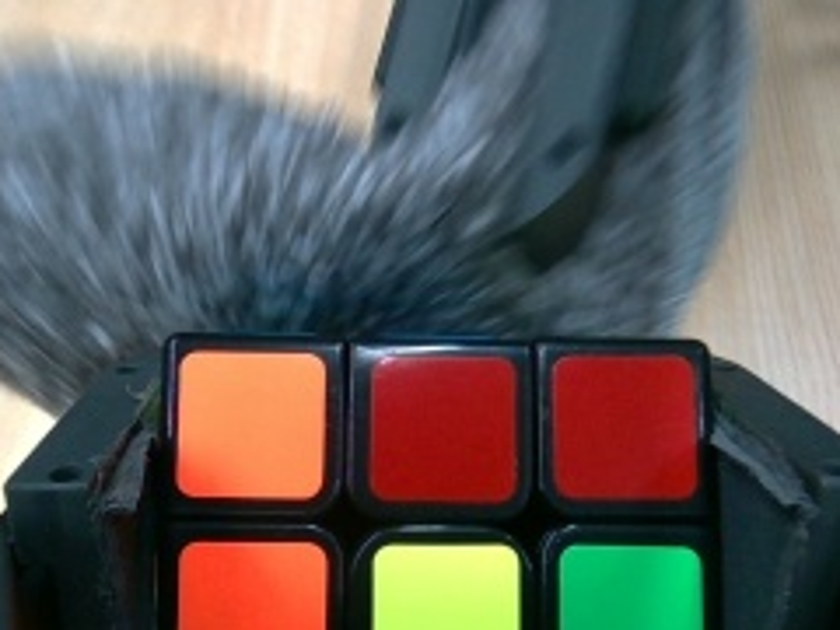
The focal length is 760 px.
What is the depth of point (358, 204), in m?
0.089
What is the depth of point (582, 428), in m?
0.075
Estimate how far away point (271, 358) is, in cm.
7.7
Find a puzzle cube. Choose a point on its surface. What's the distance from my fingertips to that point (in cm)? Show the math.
Where the fingertips would meet: at (435, 433), depth ≈ 11.2 cm
Puzzle cube: at (439, 586), depth ≈ 6.8 cm
Ahead = object depth − fingertip depth = 6.8 − 11.2 = -4.4 cm
Right of the fingertips ≈ -0.3 cm
Down from the fingertips ≈ 1.3 cm
Distance = √(ahead² + right² + down²) = √((-4.4)² + (-0.3)² + 1.3²) = 4.6 cm
